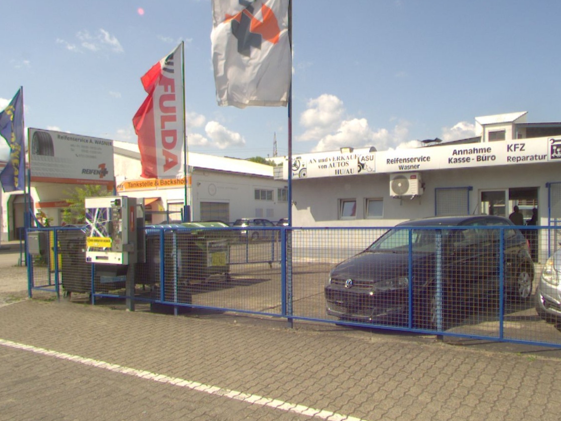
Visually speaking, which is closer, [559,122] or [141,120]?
[141,120]

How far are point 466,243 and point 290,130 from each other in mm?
2585

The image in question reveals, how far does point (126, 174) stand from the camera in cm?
3383

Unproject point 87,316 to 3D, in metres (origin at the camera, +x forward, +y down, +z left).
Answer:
(7.36, 1.52, 2.86)

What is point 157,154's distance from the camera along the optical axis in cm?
1342

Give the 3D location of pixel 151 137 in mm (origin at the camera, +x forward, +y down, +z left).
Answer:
(13388, -1870, 3442)

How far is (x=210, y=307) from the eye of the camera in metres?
8.63

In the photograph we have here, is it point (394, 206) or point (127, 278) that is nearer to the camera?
point (127, 278)

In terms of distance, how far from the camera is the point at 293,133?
251 inches

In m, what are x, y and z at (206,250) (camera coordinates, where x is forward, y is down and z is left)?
(11.28, 0.90, 1.69)

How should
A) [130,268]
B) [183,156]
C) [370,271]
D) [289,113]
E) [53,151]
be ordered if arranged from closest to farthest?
[370,271], [289,113], [130,268], [53,151], [183,156]

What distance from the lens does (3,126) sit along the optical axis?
18070mm

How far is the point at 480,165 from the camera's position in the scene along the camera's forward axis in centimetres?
1312

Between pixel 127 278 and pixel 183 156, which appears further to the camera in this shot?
pixel 183 156

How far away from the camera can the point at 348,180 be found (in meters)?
16.2

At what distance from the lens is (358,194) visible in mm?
15975

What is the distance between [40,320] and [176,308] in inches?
77.5

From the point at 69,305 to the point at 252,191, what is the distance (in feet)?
88.7

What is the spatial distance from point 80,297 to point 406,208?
376 inches

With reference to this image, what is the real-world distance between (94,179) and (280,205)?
2767 centimetres

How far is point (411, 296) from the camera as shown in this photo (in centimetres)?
532

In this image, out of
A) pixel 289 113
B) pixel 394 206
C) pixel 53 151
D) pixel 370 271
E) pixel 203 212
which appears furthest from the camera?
pixel 203 212

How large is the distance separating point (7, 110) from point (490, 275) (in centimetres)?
1807
